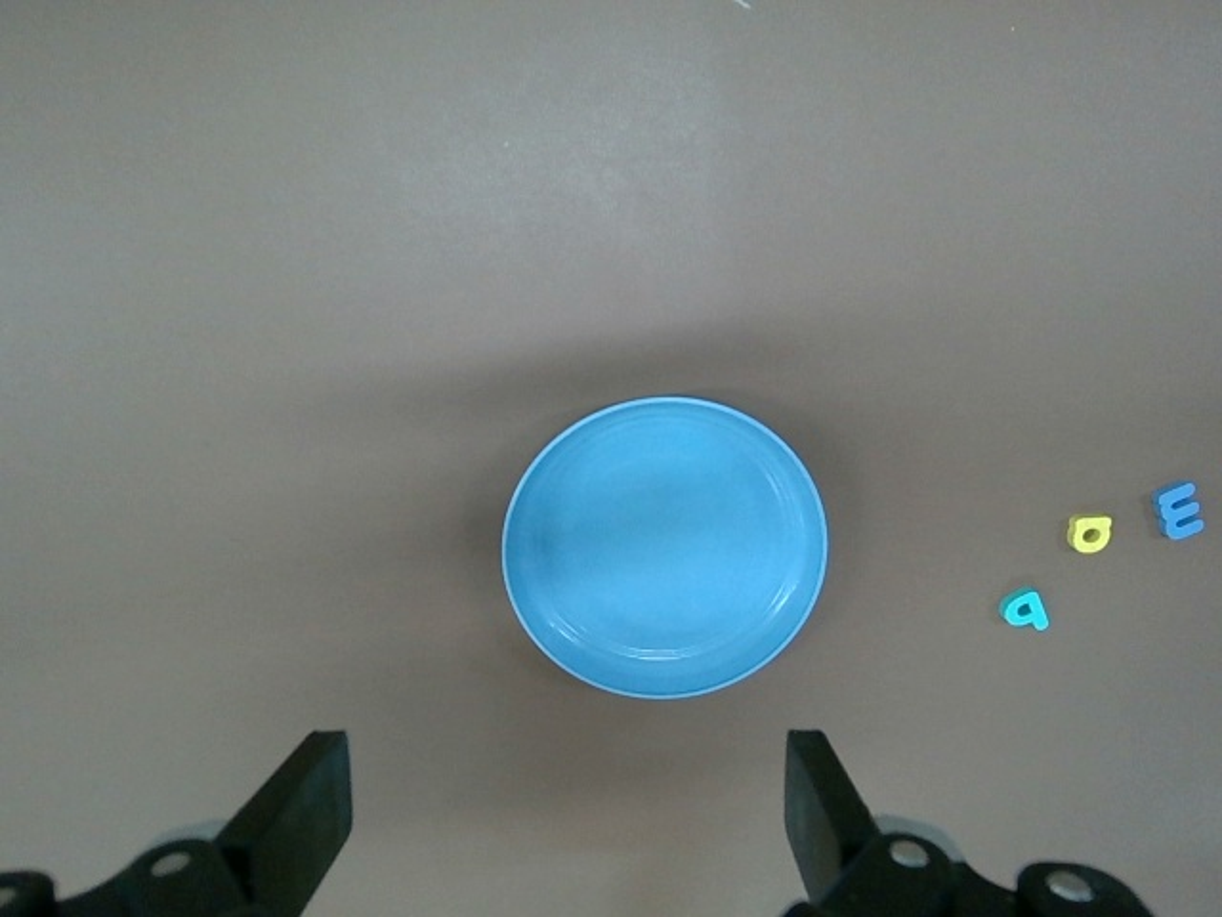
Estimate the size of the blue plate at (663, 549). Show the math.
True span ≈ 19.6 cm
Edge pixels: (503, 548), (825, 548)
Span in pixels = 825 - 503 = 322 px
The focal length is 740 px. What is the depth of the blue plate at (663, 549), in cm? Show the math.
Depth = focal length * true span / span in pixels = 740 * 19.6 / 322 = 45.0 cm
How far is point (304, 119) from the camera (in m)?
0.400
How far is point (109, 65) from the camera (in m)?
0.389
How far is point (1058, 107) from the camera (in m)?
0.412
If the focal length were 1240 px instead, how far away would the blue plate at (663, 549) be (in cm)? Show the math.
Depth = focal length * true span / span in pixels = 1240 * 19.6 / 322 = 75.5 cm
